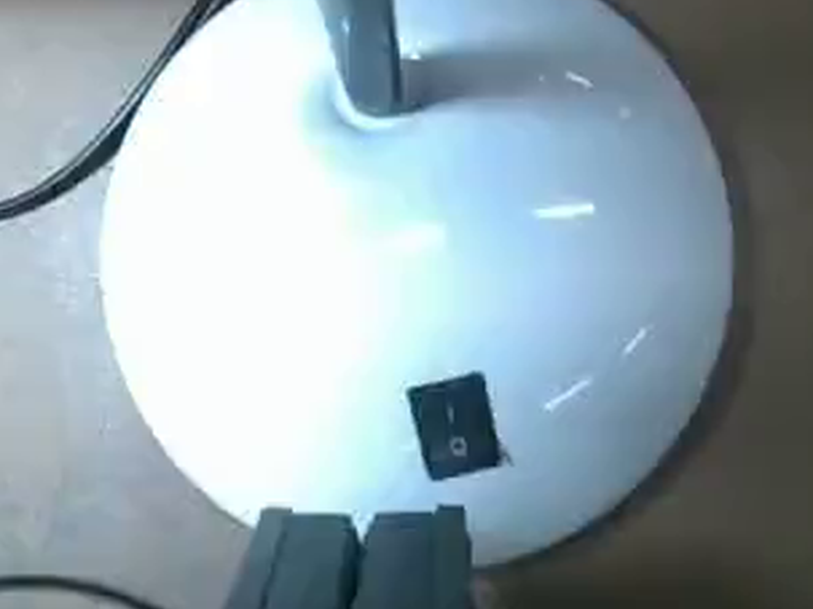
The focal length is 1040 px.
Operator: Measured side to side, is the small dark switch larger than 3 cm? Format: JSON
Robot: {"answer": false}
